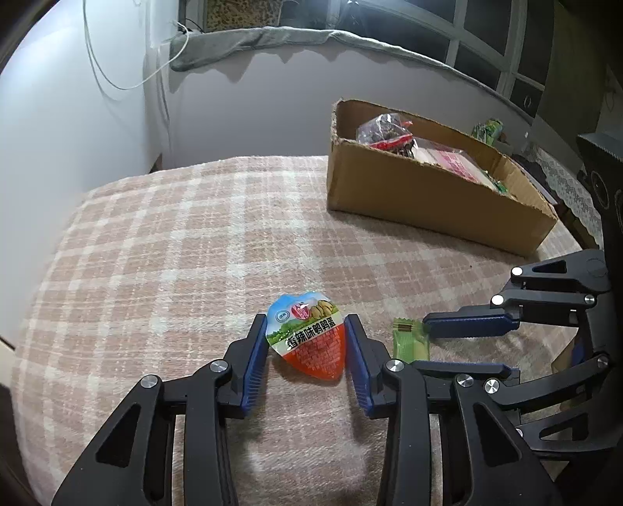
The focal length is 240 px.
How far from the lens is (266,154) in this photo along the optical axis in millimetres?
652

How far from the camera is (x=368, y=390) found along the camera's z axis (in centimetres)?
7.1

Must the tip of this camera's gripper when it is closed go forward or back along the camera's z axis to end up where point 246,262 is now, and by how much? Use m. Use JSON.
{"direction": "forward", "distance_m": 0.027}

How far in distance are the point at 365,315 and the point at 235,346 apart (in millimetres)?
81

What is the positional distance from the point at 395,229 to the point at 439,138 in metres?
0.192

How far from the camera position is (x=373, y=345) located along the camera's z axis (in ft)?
0.307

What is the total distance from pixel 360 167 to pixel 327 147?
585mm

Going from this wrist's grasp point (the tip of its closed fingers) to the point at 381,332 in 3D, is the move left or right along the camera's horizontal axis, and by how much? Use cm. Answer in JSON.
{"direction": "right", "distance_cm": 4.4}

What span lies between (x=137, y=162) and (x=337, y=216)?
48.8cm

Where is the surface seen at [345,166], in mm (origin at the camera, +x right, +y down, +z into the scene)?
(28, -67, 164)

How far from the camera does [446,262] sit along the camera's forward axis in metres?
0.175

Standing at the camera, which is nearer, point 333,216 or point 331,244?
point 331,244

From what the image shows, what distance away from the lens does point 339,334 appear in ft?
0.371

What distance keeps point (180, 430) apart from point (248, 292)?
91 millimetres

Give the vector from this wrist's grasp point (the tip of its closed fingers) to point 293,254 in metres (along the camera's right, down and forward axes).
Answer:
(-0.010, -0.038, 0.035)

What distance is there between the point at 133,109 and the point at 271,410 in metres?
0.586

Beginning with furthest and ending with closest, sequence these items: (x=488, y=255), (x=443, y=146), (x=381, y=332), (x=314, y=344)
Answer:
(x=443, y=146) → (x=488, y=255) → (x=381, y=332) → (x=314, y=344)

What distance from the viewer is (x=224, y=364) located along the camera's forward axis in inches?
3.07

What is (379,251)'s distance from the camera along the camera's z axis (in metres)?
0.175

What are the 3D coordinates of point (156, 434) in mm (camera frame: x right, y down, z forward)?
(-44, 52, 45)

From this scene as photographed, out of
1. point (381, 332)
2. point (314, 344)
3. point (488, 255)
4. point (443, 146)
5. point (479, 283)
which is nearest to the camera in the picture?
point (314, 344)

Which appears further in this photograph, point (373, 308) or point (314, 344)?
point (373, 308)

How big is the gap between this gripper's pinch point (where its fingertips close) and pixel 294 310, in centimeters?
2.1

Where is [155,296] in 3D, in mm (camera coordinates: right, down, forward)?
(-98, 24, 132)

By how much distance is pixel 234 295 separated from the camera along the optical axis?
141 millimetres

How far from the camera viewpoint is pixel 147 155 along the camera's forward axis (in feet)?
1.503
